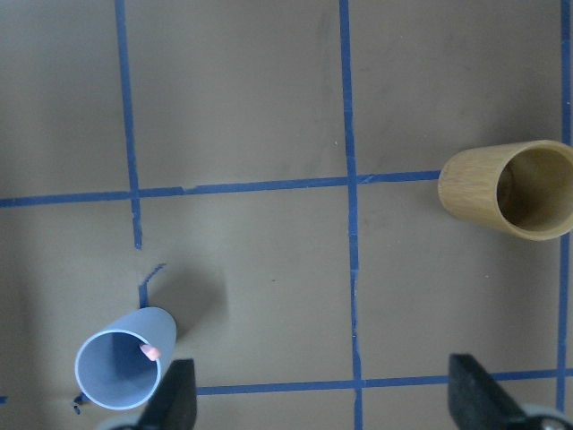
[request] Find the depth of the cup seen at (124, 358).
[reply] ~17.5 inches
[request] Compute the depth of the spot at pixel (534, 373) in camera coordinates.
[reply] ~19.2 inches
[request] Please estimate how far the spot at pixel (523, 43) lies from the cup seen at (124, 358).
[reply] ~21.5 inches
[request] i need the depth for the spot at pixel (523, 43)
[reply] ~17.5 inches
